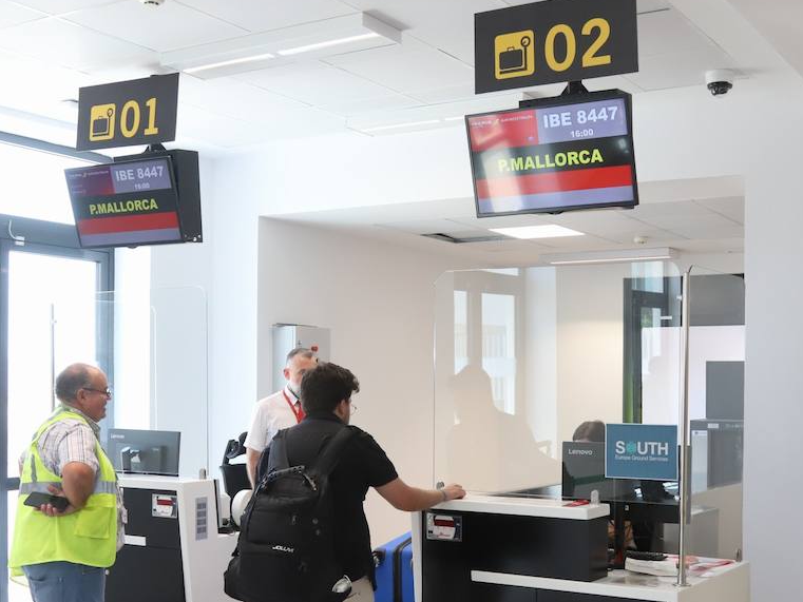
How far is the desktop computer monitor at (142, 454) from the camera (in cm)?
551.6
